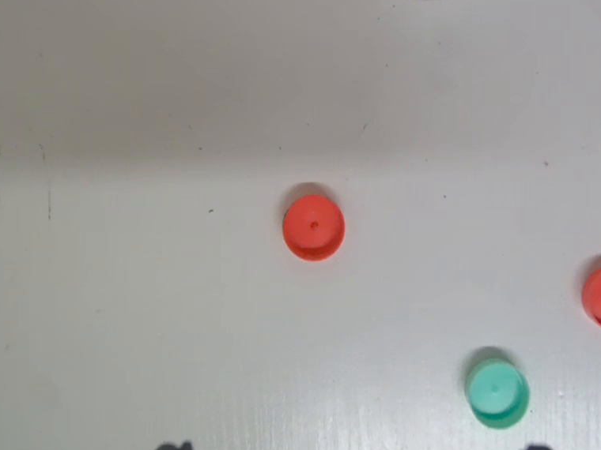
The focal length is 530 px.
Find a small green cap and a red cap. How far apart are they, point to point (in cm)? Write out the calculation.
Small green cap: pixel (497, 384), depth ≈ 22.9 cm
Red cap: pixel (313, 219), depth ≈ 22.7 cm
Difference in the image plane ≈ 10.4 cm
Depth difference = 22.9 - 22.7 = 0.2 cm
Straight-line distance = √(difference in the image plane² + depth difference²) = √(10.4² + 0.2²) = 10.4 cm
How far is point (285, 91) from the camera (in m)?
0.230
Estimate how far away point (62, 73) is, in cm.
22.9
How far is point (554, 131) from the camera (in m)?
0.232
